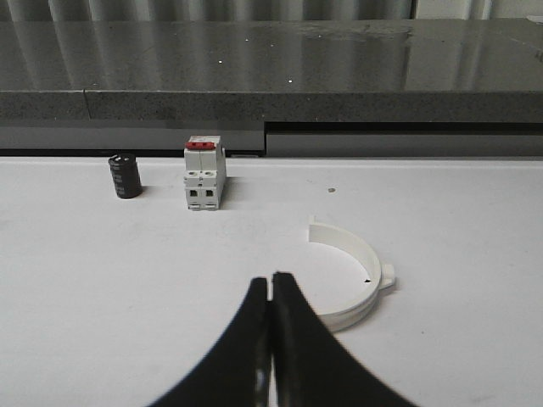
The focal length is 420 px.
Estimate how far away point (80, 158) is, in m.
0.59
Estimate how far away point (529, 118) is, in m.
0.52
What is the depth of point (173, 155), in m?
0.59
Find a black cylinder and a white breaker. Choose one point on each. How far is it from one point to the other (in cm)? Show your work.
Black cylinder: pixel (123, 165), depth: about 47.4 cm
White breaker: pixel (204, 152), depth: about 45.2 cm
Gap across the image: about 9.6 cm
Depth gap = 47.4 - 45.2 = 2.2 cm
Total distance = sqrt(gap across the image^2 + depth gap^2) = sqrt(9.6^2 + 2.2^2) = 9.8 cm
